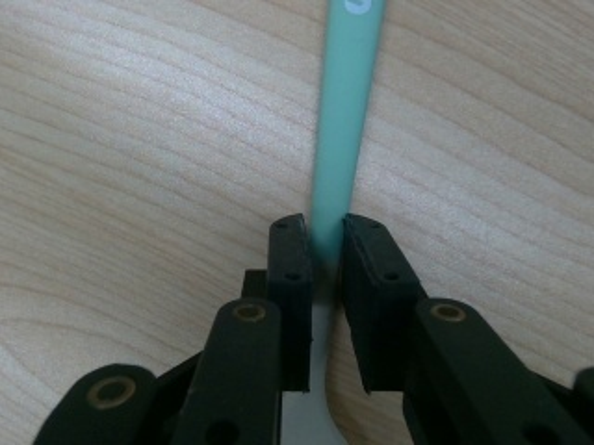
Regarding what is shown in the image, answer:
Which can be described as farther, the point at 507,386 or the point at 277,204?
the point at 277,204

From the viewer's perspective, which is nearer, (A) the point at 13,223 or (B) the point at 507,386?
(B) the point at 507,386

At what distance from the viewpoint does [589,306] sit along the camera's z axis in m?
0.114

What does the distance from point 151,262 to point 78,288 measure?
0.022 m

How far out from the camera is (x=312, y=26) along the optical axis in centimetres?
11.2

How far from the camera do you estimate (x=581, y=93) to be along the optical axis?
113 millimetres

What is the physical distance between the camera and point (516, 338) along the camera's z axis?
114 mm

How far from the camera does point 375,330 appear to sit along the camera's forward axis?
0.075 meters

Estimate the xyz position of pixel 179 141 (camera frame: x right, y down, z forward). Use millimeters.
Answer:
(-33, -23, 112)

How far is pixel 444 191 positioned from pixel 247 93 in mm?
61

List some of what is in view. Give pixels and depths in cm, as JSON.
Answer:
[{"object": "green-handled utensil", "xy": [346, 112], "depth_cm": 10.0}]

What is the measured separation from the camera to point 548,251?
4.46 inches

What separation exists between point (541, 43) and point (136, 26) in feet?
0.370

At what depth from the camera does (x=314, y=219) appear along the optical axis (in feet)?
0.314

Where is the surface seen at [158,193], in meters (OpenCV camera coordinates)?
(-0.039, -0.008, 0.112)

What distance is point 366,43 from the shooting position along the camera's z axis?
107mm

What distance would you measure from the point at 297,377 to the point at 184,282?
0.158 feet
